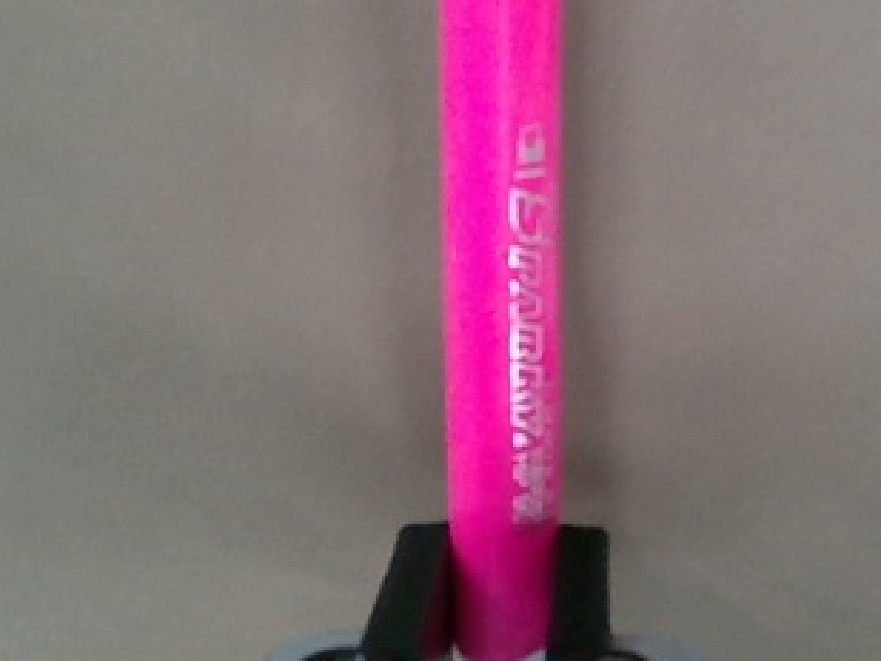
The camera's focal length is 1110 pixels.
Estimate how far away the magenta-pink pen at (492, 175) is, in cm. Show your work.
True size ≈ 1.4 cm
Endpoints: (443, 175), (557, 175)
Apparent size = 557 - 443 = 114 px
Distance from the camera = focal length · true size / apparent size = 1110 · 1.4 / 114 = 13.6 cm
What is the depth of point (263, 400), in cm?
16.8
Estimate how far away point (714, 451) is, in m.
0.164
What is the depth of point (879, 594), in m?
0.166
